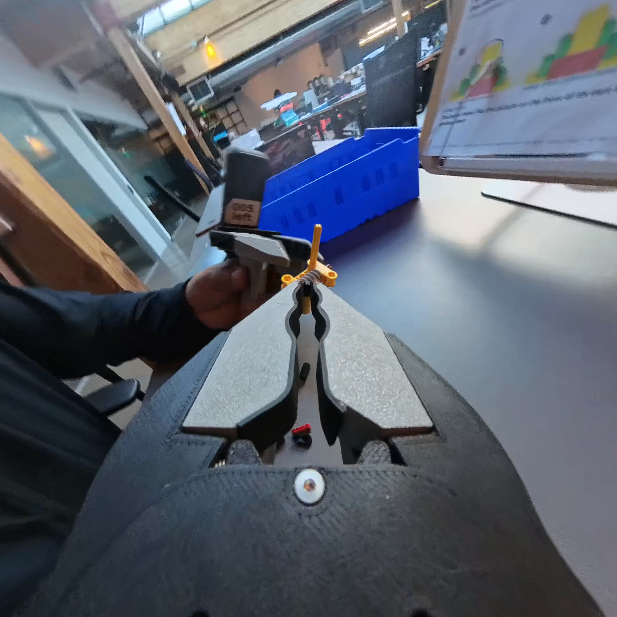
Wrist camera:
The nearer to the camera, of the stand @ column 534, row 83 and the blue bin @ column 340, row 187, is the stand.
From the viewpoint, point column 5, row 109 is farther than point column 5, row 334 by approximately 2.639 meters.
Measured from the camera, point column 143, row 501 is 0.051 meters away.
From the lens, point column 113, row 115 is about 4.738 meters away.
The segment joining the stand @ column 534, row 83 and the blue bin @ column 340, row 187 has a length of 0.226 meters.
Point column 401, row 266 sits 0.320 meters from the camera.
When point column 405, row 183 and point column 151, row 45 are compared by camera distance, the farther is point column 151, row 45.
